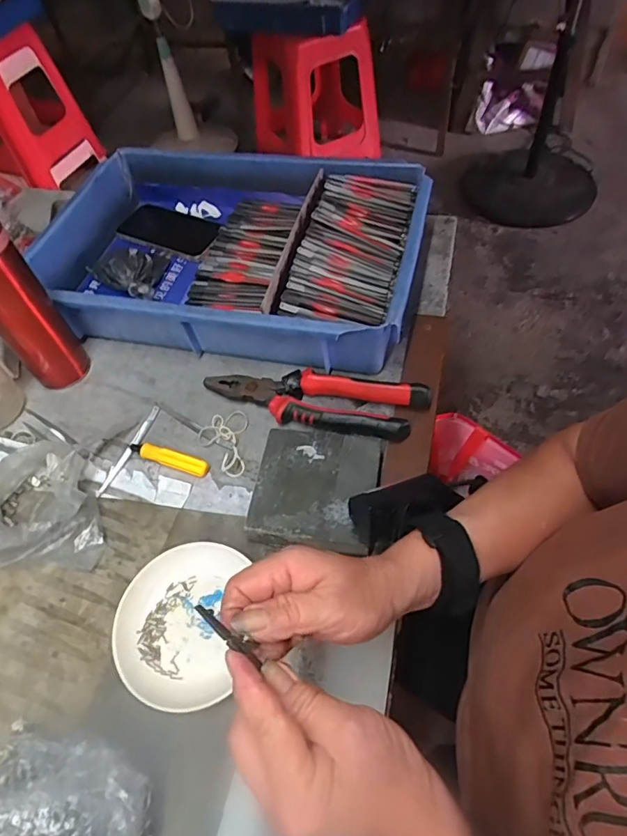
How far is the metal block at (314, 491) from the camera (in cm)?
44.7
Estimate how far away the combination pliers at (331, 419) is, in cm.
50.8
